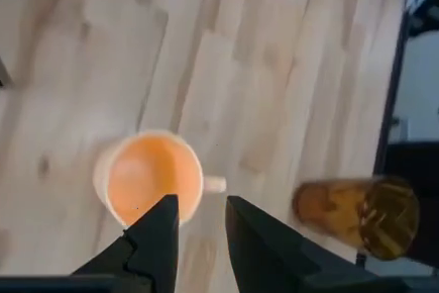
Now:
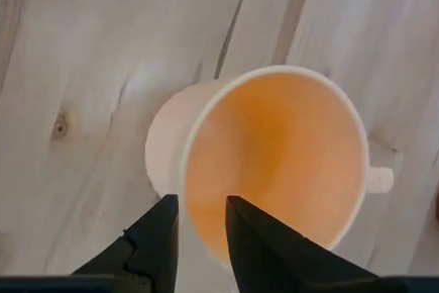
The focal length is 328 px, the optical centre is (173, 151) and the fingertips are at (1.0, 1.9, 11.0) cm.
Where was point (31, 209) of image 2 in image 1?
[25, 215]
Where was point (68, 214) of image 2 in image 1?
[49, 218]
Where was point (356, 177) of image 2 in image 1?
[196, 192]
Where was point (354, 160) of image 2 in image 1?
[197, 183]
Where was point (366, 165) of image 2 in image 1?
[201, 185]
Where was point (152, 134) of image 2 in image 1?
[97, 169]
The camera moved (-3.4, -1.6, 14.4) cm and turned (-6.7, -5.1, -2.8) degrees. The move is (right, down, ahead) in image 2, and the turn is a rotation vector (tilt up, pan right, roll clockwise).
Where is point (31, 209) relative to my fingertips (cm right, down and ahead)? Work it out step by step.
In image 1: (25, 215)
Lens distortion: small
With the camera's turn undone = (25, 215) rotated by (6.7, 5.1, 2.8) degrees = (59, 168)
Parallax in y = 168 - 209 = -41 px
Pixels from centre = 168 - 151 = 17 px
Depth = (focal length · move down - pixels from centre · move ahead) / parallax = (328 · (-1.6) - 17 · 14.4) / (-41) = (-524.8 - 244.8) / (-41) = -769.6 / (-41) = 18.8 cm
Right of the camera = (x - centre x) · depth / focal length = (31 - 173) · 18.8 / 328 = -8.1 cm
Down from the camera = (y - centre y) · depth / focal length = (209 - 151) · 18.8 / 328 = 3.3 cm
From the fingertips = (right, down, depth) - fingertips = (-8.1, 3.3, 18.8) - (1.0, 1.9, 11.0) = (-9.1, 1.4, 7.8) cm
Would closing now pinch that exact spot? no
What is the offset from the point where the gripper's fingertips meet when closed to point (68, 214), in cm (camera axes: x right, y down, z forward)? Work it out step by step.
In image 1: (49, 218)
Lens distortion: small
With the camera's turn undone = (49, 218) rotated by (6.7, 5.1, 2.8) degrees = (81, 172)
Parallax in y = 172 - 214 = -42 px
Pixels from centre = 172 - 151 = 21 px
Depth = (focal length · move down - pixels from centre · move ahead) / parallax = (328 · (-1.6) - 21 · 14.4) / (-42) = (-524.8 - 302.4) / (-42) = -827.2 / (-42) = 19.7 cm
Right of the camera = (x - centre x) · depth / focal length = (68 - 173) · 19.7 / 328 = -6.3 cm
Down from the camera = (y - centre y) · depth / focal length = (214 - 151) · 19.7 / 328 = 3.8 cm
From the fingertips = (right, down, depth) - fingertips = (-6.3, 3.8, 19.7) - (1.0, 1.9, 11.0) = (-7.3, 1.9, 8.7) cm
Would closing now pinch that exact spot? no
